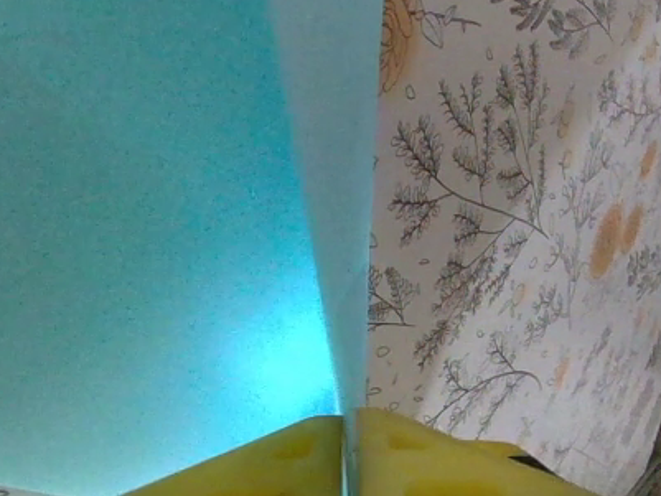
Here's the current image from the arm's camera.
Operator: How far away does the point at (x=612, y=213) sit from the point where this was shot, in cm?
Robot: roughly 30.7 cm
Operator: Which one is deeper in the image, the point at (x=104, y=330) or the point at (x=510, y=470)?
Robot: the point at (x=104, y=330)
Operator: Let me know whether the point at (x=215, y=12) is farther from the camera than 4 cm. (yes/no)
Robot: yes
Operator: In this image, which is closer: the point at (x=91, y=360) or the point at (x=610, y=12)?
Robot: the point at (x=91, y=360)
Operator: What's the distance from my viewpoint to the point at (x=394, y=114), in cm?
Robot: roughly 15.0 cm
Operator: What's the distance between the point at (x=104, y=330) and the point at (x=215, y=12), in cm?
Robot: roughly 5.2 cm
